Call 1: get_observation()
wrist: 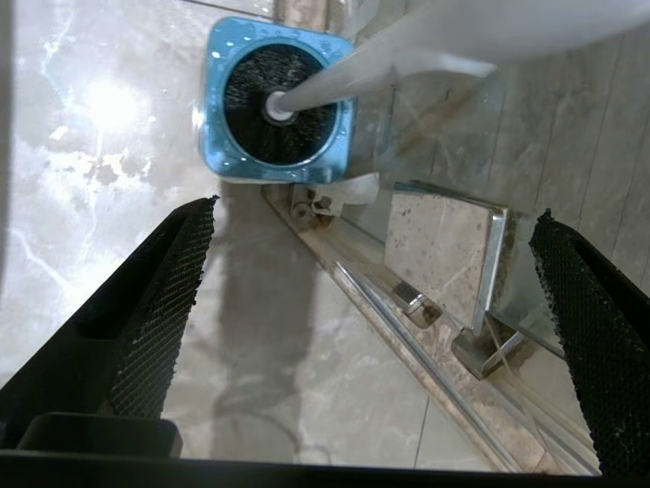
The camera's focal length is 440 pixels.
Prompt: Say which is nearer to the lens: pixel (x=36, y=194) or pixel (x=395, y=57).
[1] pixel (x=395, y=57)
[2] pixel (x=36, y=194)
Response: 1

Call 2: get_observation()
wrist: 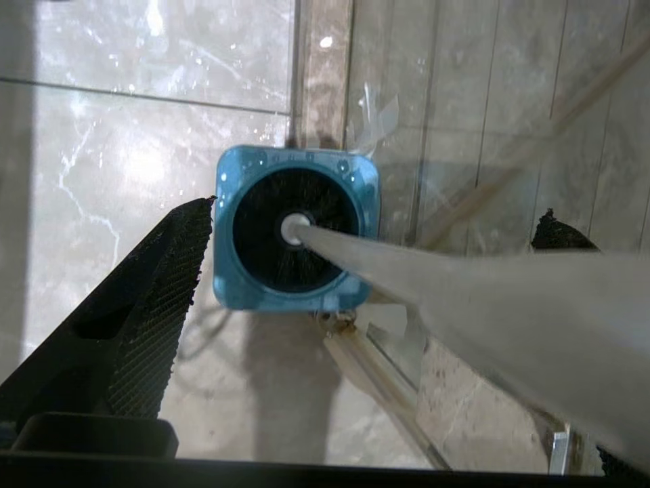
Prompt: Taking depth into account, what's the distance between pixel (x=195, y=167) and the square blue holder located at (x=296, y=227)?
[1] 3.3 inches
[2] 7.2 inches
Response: 2

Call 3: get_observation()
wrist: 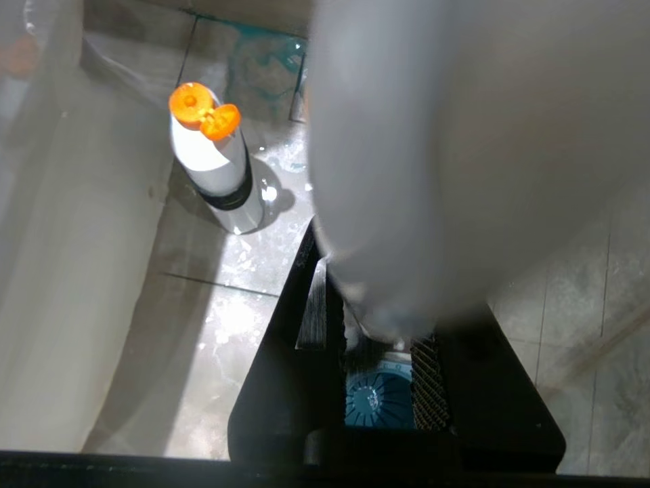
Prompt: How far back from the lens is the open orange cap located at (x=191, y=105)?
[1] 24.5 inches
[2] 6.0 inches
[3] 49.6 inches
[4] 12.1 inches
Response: 4

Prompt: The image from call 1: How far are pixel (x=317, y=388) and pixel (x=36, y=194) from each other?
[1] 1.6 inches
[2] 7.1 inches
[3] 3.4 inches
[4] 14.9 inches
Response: 4

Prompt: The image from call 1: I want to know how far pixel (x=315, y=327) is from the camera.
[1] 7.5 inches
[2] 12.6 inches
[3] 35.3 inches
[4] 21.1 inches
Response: 4

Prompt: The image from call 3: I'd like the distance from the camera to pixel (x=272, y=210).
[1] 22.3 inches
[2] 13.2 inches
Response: 1

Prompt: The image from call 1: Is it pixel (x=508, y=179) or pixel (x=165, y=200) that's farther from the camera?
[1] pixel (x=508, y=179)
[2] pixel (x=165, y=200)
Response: 1

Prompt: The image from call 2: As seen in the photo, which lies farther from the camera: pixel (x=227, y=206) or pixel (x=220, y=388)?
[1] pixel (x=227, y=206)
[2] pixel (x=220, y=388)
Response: 2

